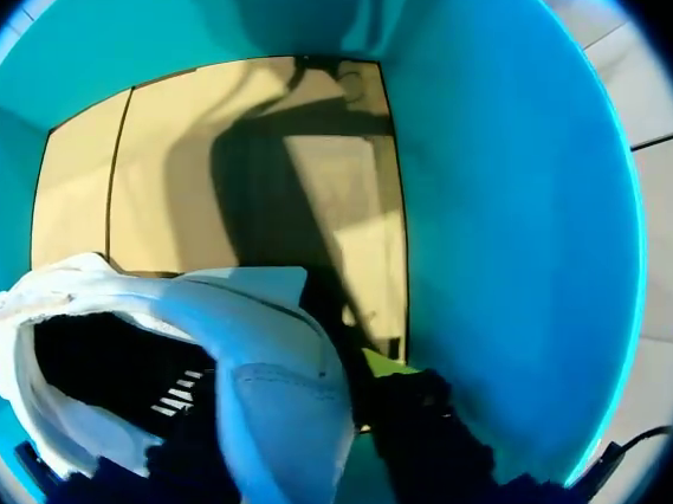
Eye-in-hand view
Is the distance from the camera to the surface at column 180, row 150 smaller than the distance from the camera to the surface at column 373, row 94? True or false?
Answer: True.
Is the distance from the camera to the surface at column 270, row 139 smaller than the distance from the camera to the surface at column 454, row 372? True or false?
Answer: False.
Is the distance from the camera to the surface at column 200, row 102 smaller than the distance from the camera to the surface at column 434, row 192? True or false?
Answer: False.
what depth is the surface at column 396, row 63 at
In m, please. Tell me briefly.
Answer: Approximately 0.131 m.
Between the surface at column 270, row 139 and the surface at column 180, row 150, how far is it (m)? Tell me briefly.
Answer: Roughly 0.064 m.
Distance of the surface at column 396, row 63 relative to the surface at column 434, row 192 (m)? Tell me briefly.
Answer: Around 0.099 m, point to point.
